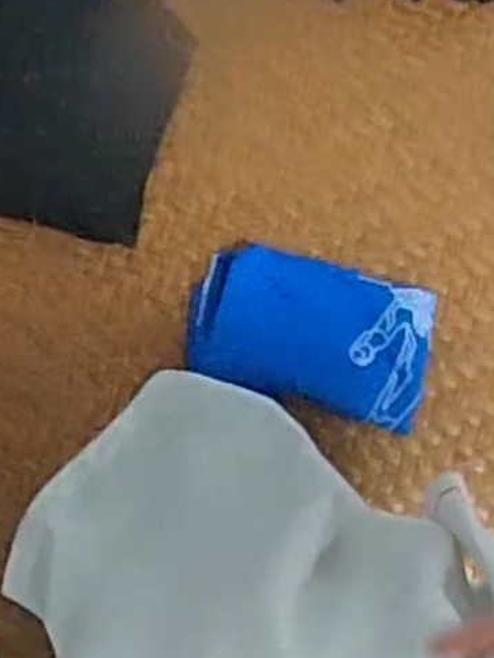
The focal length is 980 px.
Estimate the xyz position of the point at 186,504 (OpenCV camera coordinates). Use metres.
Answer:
(-0.049, 0.142, 0.790)

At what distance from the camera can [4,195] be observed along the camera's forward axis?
2.965 feet

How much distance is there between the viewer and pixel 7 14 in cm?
90.0

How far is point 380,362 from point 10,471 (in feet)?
1.122

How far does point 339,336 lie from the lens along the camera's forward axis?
2.841ft

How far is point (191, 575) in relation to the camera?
30.06 inches

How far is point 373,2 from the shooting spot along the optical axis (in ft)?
3.122

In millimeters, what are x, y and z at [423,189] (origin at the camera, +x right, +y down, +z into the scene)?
(166, -130, 927)

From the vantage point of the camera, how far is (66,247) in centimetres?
90.7

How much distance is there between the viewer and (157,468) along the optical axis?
2.685ft

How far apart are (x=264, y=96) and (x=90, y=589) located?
0.468 m

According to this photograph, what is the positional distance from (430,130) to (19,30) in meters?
0.382

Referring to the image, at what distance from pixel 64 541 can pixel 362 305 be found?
325mm

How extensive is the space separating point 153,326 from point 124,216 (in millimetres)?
103

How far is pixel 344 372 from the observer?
867 millimetres

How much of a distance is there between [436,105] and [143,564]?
50.3cm

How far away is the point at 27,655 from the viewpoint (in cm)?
84.3

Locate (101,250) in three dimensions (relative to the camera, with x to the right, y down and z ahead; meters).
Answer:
(-0.131, -0.070, 0.908)
